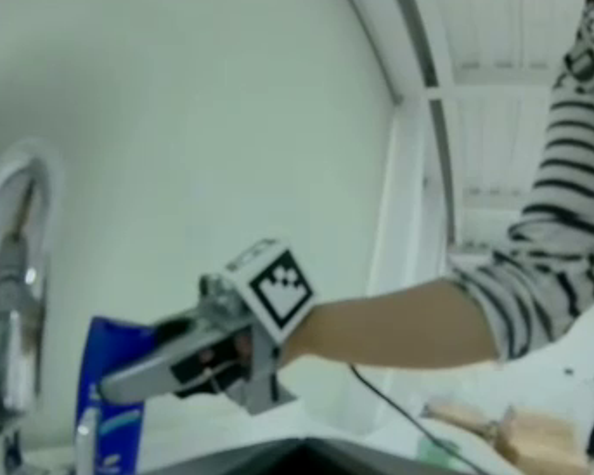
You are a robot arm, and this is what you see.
Query: In this picture, how far from the camera is the bottle? Report lengths in feet.
Result: about 0.4 ft
